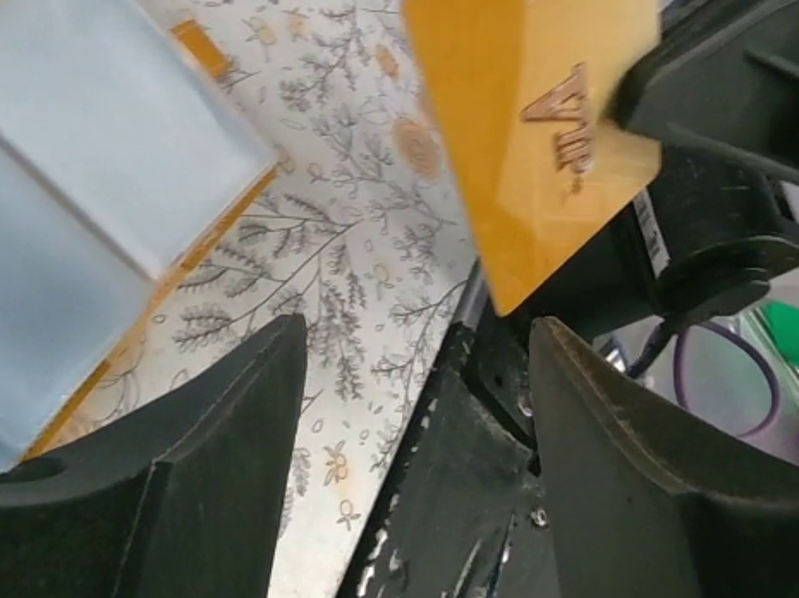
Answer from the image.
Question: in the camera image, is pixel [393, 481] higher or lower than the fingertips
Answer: Lower.

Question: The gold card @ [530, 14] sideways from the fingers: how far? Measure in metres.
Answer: 0.018 m to the right.

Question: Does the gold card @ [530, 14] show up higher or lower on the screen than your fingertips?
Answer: Higher.

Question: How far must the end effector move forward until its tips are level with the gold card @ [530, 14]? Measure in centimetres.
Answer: 2.1 cm.

